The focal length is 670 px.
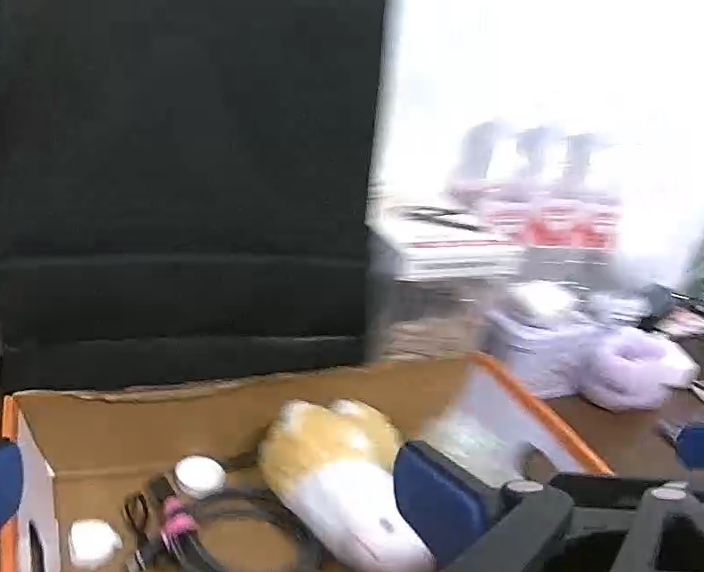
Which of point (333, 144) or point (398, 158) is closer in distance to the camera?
point (333, 144)

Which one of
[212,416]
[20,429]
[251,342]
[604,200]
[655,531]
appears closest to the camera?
[655,531]

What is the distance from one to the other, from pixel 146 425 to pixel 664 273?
0.659m

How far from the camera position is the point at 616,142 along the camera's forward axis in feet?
2.163

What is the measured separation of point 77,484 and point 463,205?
15.58 inches

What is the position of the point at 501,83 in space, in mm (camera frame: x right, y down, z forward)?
(143, -183, 581)

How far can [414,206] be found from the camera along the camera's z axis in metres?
0.521

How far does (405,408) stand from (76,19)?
33.6 centimetres

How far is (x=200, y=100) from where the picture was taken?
388 mm

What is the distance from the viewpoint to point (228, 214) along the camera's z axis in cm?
42.4

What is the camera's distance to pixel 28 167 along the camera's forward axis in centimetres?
36.6

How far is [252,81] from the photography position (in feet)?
1.291

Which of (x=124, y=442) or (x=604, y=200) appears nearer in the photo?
(x=124, y=442)

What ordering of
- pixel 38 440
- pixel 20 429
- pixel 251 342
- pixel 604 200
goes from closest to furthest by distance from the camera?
1. pixel 20 429
2. pixel 38 440
3. pixel 251 342
4. pixel 604 200

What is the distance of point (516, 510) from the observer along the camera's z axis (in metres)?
0.094

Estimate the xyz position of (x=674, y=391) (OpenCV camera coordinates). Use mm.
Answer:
(328, 101, 603)

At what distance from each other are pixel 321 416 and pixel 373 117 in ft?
0.635

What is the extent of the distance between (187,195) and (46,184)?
0.295 feet

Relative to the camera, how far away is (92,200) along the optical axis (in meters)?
0.389

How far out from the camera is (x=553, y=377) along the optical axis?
22.30 inches

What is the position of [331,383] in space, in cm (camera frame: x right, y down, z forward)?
(-1.3, 6.4, 43.1)

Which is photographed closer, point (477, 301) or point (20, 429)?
point (20, 429)

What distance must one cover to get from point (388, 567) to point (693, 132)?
2.077ft
